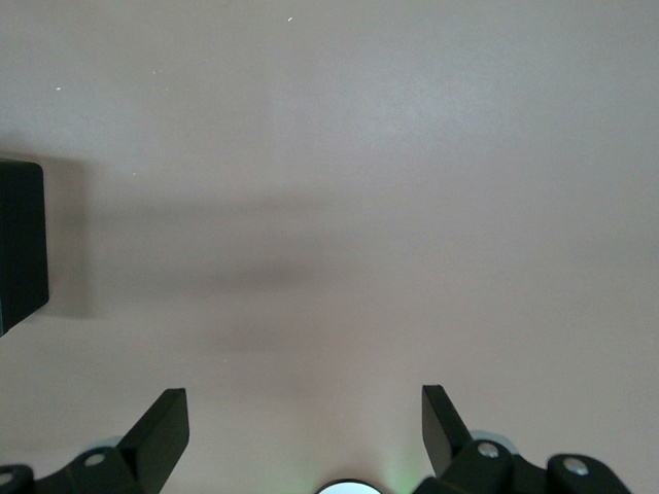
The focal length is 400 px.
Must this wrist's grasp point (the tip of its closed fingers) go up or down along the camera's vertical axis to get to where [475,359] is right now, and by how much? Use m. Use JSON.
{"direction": "down", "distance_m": 0.118}

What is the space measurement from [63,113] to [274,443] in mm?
610

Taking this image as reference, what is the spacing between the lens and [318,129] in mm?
552

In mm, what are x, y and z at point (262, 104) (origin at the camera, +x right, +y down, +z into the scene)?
(-96, -199, 547)

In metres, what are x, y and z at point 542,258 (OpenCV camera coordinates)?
(0.312, 0.015, 0.589)

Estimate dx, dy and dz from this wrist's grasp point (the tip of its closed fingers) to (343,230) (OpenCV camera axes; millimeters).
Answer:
(27, -87, 424)

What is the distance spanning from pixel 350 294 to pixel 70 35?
0.529 meters

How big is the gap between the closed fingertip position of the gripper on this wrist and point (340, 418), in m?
0.554

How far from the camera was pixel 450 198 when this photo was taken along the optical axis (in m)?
0.571

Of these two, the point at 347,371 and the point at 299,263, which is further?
the point at 347,371

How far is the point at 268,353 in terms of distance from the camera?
25.25 inches

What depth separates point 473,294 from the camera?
607 mm

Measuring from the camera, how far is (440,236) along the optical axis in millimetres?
585

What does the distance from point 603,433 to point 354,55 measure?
72.2 centimetres

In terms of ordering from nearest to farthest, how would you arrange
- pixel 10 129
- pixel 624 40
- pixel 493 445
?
pixel 493 445
pixel 624 40
pixel 10 129

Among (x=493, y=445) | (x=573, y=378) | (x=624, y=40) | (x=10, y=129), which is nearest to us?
(x=493, y=445)

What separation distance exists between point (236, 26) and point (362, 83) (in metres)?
0.183

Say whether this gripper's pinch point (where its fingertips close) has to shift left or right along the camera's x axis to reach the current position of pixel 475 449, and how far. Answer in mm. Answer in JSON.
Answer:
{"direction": "right", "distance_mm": 49}

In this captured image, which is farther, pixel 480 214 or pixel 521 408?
pixel 521 408

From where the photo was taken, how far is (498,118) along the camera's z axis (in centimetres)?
54.2

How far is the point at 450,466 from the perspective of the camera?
0.104m

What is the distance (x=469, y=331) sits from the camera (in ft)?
2.040

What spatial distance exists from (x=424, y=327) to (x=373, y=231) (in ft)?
0.576

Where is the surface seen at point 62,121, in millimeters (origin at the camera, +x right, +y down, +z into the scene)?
(-383, -180, 560)

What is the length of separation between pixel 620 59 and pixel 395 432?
2.106ft

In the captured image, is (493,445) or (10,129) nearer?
(493,445)

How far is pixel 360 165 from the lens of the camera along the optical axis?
1.848ft
